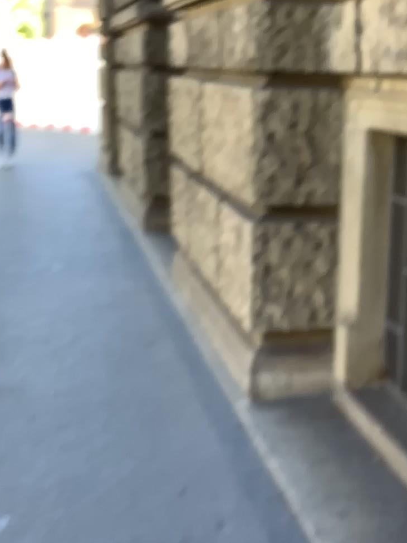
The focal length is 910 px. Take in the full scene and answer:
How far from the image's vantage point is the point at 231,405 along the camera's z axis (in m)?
3.70

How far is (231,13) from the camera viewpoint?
382cm

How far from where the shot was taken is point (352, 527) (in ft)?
8.72

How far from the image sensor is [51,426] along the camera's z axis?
3.56 m

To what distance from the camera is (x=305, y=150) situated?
3477 mm

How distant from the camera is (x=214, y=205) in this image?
4179mm

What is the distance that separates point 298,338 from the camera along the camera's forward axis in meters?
3.65

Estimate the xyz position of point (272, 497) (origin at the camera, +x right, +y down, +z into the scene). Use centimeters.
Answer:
(22, 73, 291)

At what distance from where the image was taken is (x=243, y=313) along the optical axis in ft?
12.2

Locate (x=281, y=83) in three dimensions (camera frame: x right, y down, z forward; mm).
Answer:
(290, -699, 3390)

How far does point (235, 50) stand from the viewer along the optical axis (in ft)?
12.5

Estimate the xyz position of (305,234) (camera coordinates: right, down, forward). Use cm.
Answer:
(40, -15, 356)
